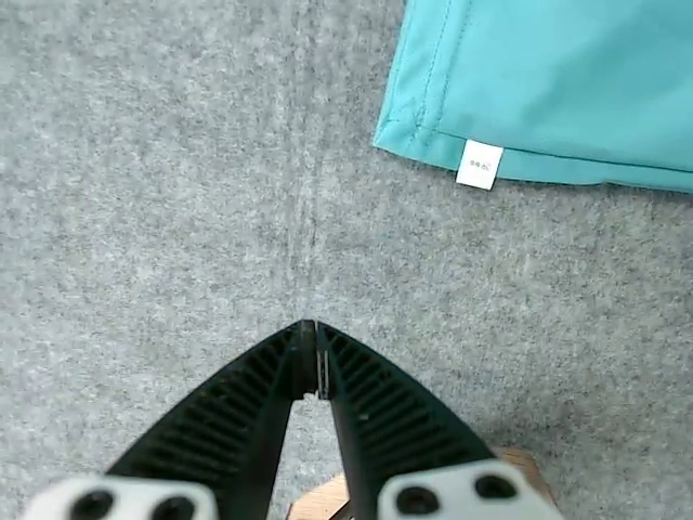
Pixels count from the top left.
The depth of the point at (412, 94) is 19.1 cm.
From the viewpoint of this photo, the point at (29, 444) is 25.3 cm away.
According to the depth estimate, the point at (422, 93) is 19.1 cm from the camera.
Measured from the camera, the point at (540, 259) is 20.9 cm away.
